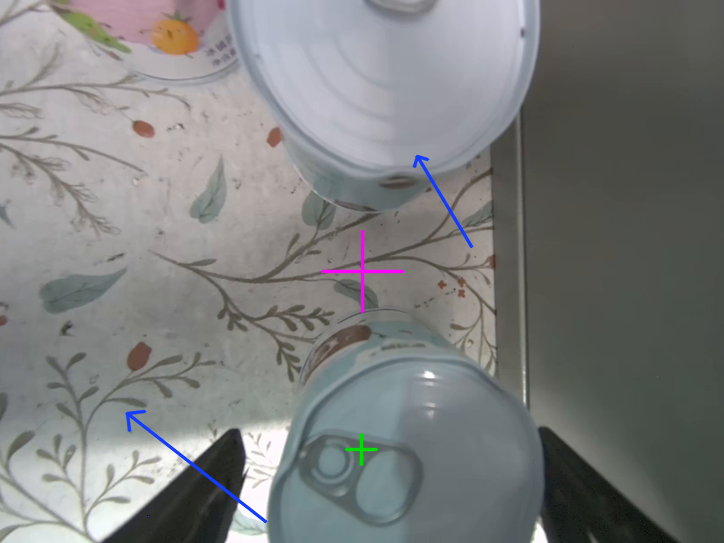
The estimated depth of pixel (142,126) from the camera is 12.7 centimeters.
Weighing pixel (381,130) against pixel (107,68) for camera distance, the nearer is pixel (381,130).
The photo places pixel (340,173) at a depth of 7.9 centimeters.
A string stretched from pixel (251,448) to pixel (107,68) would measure 15.4 centimeters.
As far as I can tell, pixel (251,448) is 13.7 centimeters from the camera.
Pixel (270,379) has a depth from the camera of 13.6 centimeters.
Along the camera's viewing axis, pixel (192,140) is 12.9 centimeters out.
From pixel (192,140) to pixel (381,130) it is 9.1 centimeters.
